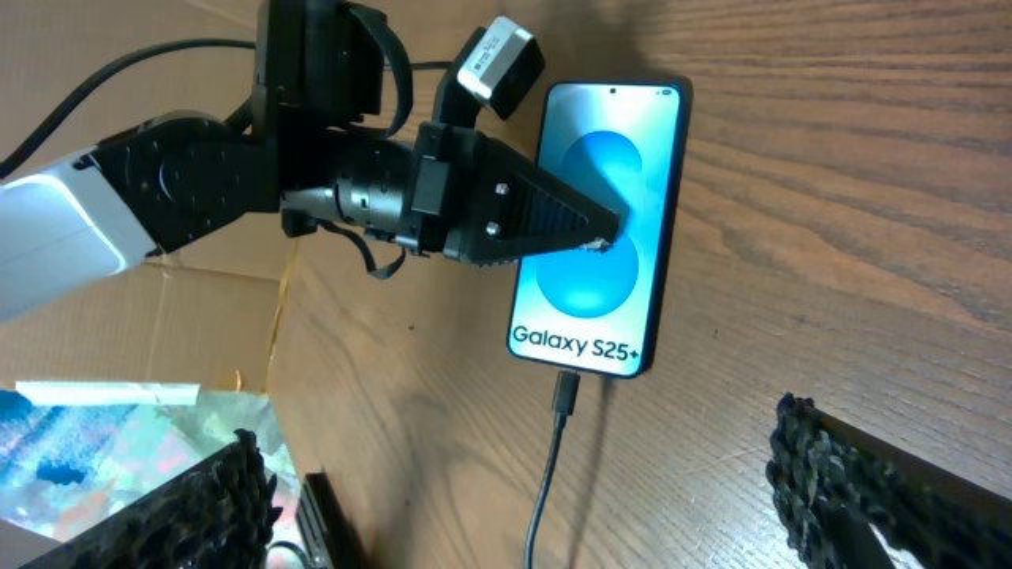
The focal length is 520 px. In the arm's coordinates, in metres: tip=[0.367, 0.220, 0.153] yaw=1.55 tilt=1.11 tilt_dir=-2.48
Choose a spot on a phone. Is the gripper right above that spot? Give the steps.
Phone: pixel (589, 293)
Going straight down, the gripper lands at: (847, 468)
Offset right in the picture ≈ -0.102 m
Offset up in the picture ≈ 0.091 m
Picture right, in the arm's axes = (cos(yaw), sin(yaw)) = (cos(1.55), sin(1.55)) = (0.021, 1.000)
Picture up, in the arm's axes = (-sin(yaw), cos(yaw)) = (-1.000, 0.021)
Move = offset right × picture right + offset up × picture up = -0.102 × (0.021, 1.000) + 0.091 × (-1.000, 0.021) = (-0.093, -0.100) m
New position = tip + move = (0.367, 0.220) + (-0.093, -0.100) = (0.274, 0.120) m
Length of the move = √((-0.093)² + (-0.100)²) = 0.137 m
Lined up (within 0.02 m)? 0.137 ≥ 0.02, so no
